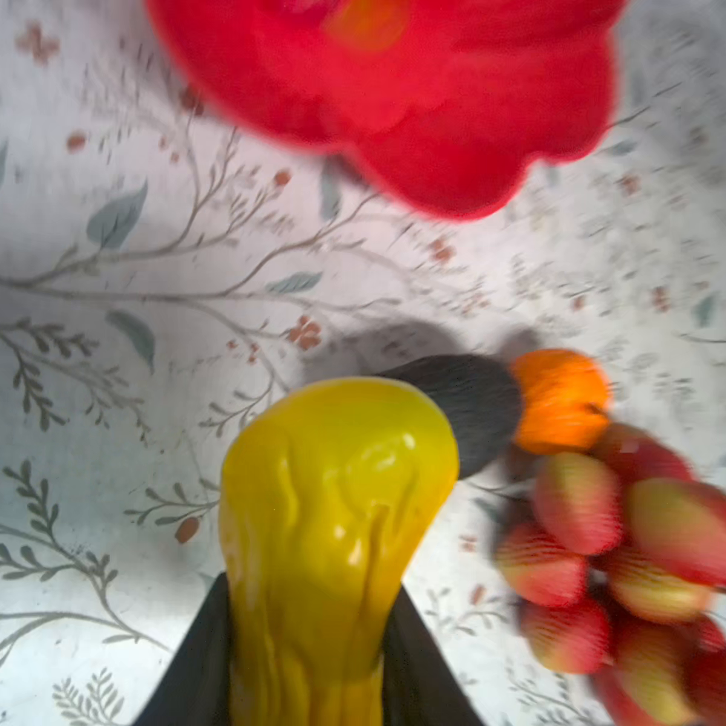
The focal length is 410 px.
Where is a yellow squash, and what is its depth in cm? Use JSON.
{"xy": [339, 489], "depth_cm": 7.0}
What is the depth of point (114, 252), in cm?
16.0
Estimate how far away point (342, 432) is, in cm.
7.4
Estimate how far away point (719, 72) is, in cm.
31.1
